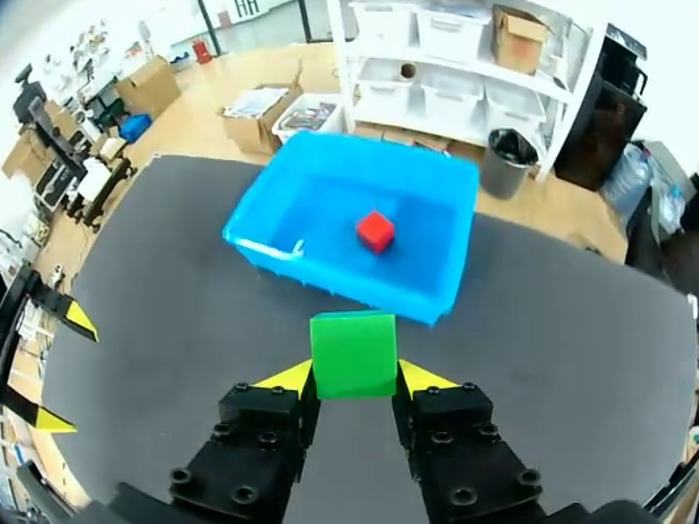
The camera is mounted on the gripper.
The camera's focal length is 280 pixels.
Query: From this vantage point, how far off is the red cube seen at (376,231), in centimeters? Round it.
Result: About 28 centimeters
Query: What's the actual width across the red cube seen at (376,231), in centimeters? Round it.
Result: About 4 centimeters
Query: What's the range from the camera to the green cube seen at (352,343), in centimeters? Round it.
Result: About 10 centimeters
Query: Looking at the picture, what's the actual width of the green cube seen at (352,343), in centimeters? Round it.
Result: About 3 centimeters
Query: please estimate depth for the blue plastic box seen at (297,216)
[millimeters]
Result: About 335 millimeters
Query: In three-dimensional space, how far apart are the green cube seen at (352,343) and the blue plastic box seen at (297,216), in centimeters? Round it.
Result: About 26 centimeters
